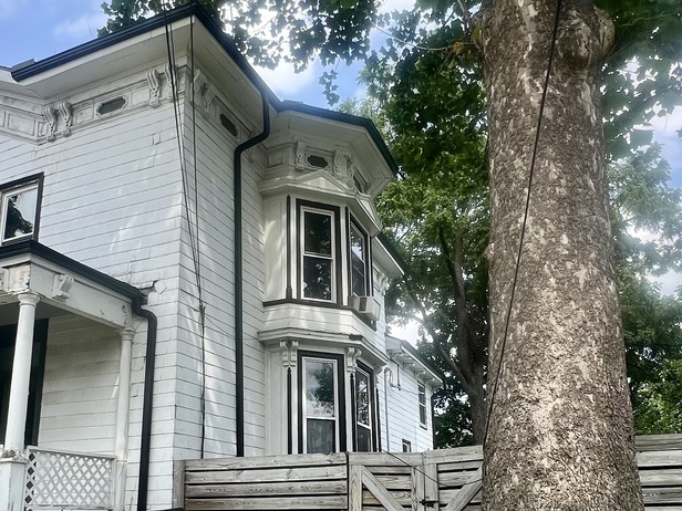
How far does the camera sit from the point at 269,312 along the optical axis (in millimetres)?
10949

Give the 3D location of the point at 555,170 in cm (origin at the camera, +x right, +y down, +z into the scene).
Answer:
(144, -50, 441)

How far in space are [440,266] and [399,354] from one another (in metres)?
3.43

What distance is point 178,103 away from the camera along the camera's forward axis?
33.2 feet

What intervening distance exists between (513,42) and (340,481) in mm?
4518

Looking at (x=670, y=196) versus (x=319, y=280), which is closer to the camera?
(x=319, y=280)

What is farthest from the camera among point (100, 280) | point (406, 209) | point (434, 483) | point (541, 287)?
point (406, 209)

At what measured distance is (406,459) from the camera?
6.34 metres

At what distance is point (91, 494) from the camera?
7542 mm

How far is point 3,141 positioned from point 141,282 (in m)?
4.59

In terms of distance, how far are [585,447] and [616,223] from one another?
16.5m

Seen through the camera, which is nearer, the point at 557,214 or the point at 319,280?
the point at 557,214

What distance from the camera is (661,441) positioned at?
5.53 m

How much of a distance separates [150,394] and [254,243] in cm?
378

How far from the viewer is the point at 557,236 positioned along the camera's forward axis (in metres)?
4.21

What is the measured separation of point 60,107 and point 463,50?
7.96 metres

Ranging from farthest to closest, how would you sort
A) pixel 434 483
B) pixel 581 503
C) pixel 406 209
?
pixel 406 209, pixel 434 483, pixel 581 503

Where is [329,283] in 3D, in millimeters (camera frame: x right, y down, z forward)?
(-240, 688, 11935)

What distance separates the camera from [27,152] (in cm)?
1122

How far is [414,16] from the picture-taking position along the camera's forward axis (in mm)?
11292

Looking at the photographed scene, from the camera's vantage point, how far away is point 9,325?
9888mm

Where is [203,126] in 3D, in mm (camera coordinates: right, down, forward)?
(-2258, -1920, 10522)

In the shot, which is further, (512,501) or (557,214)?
(557,214)
